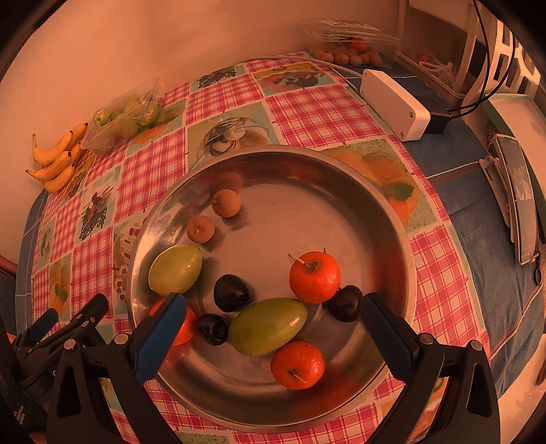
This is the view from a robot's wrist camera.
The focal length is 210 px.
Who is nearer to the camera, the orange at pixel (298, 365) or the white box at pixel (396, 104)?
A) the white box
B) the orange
B

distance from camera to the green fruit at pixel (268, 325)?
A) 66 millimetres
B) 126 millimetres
B

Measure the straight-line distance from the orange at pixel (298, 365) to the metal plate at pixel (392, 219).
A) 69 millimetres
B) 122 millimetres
B

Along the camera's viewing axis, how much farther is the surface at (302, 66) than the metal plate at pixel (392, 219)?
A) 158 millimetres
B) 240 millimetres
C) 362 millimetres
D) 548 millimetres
A

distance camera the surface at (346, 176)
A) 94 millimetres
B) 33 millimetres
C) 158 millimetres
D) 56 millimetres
C

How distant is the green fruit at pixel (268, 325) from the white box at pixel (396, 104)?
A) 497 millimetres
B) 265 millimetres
B

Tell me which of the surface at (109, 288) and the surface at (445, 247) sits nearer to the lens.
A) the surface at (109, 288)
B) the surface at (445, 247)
B

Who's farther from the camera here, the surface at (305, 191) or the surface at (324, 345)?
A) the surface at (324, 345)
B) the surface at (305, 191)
B

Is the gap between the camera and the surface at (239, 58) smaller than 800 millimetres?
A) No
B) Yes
B

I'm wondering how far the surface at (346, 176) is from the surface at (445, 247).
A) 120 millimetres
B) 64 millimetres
A

